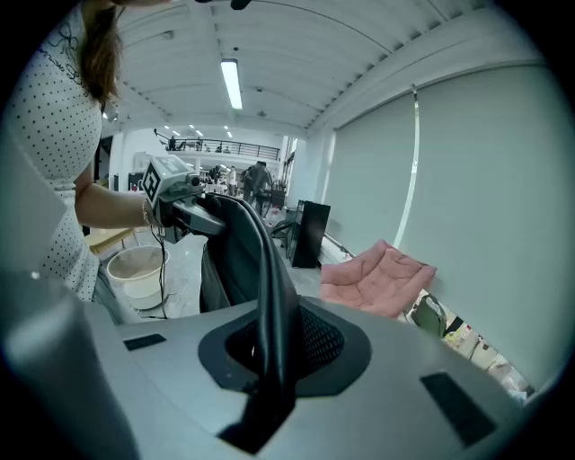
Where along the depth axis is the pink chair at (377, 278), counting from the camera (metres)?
1.07
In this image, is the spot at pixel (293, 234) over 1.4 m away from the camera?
Yes
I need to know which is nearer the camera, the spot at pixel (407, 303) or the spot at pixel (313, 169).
spot at pixel (407, 303)
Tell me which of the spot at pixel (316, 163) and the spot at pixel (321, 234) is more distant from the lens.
spot at pixel (316, 163)
